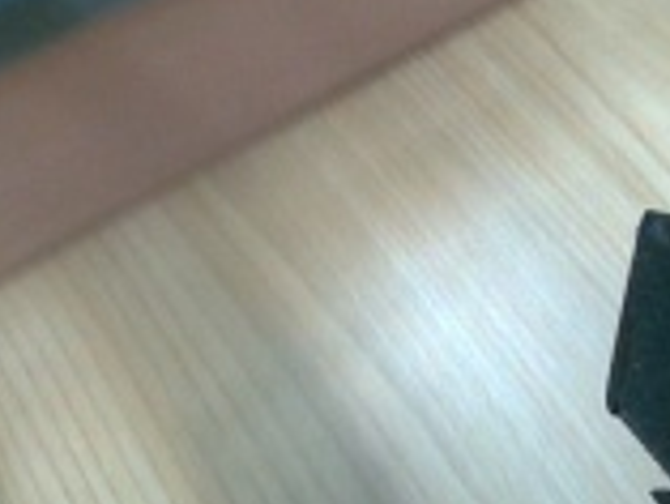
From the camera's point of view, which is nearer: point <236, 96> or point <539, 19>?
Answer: Point <236, 96>
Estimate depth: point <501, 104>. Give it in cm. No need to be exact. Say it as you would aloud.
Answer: Twenty-five centimetres
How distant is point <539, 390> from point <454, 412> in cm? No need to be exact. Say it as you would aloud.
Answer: Two centimetres
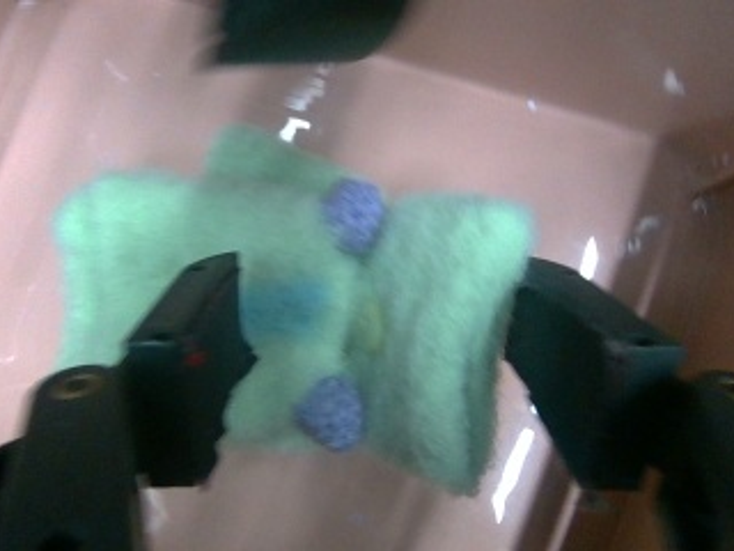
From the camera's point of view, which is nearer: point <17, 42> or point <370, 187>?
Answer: Point <370, 187>
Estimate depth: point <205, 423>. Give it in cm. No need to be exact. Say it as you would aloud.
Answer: Seven centimetres
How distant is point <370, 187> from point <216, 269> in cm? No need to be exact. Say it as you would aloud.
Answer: Four centimetres
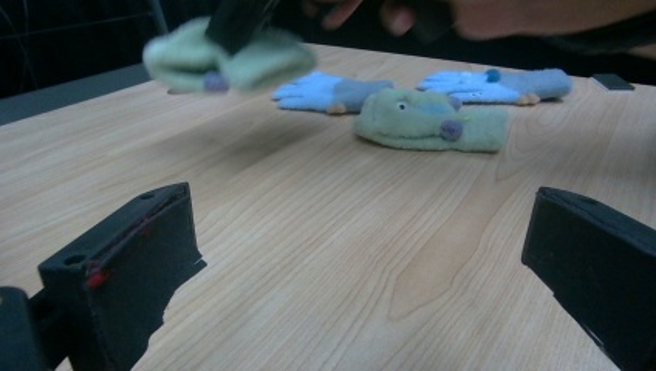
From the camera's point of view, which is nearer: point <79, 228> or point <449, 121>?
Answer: Point <79, 228>
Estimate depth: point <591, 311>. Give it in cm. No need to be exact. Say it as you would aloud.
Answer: Seven centimetres
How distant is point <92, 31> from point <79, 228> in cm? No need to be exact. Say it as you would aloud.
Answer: Seventy-nine centimetres
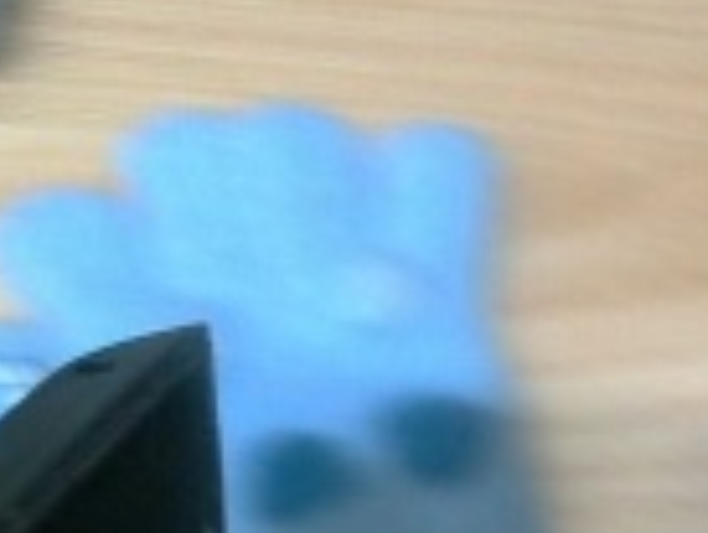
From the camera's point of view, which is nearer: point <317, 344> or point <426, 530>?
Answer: Point <426, 530>
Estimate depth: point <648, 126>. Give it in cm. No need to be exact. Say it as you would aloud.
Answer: Nineteen centimetres
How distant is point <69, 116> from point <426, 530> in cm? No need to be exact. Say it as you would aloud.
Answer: Eleven centimetres
